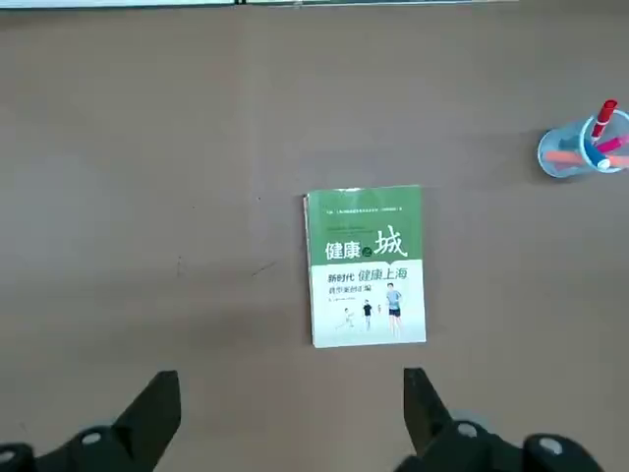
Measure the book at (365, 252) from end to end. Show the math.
Real span ≈ 23.5 cm
Endpoints: (362, 188), (370, 344)
Span in pixels = √((370 − 362)² + (344 − 188)²) = 156 px
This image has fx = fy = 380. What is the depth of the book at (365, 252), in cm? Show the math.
Depth = focal length × real span / span in pixels = 380 × 23.5 / 156 = 57.2 cm
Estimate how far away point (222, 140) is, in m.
0.602
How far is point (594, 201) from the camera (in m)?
0.644
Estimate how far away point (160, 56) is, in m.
0.592
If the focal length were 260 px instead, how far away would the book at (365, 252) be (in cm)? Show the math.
Depth = focal length × real span / span in pixels = 260 × 23.5 / 156 = 39.2 cm
